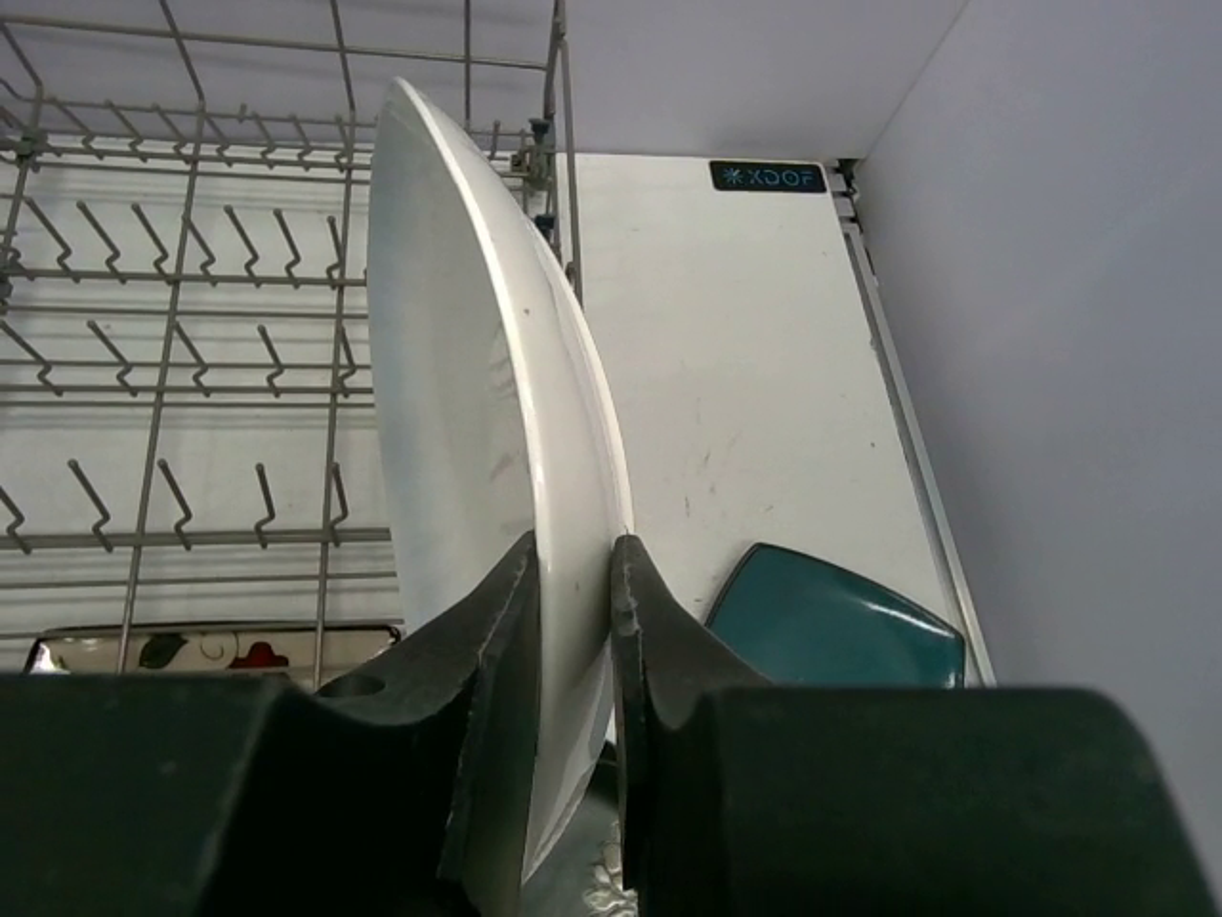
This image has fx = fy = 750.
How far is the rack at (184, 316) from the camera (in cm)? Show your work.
True span: about 40.5 cm
Opposite edges: (290, 39), (290, 621)
Apparent span = 621 - 39 = 582 px
Distance = focal length * true span / apparent span = 750 * 40.5 / 582 = 52.2 cm
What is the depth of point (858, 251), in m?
0.690
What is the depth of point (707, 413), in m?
0.586
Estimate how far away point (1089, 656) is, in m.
0.504
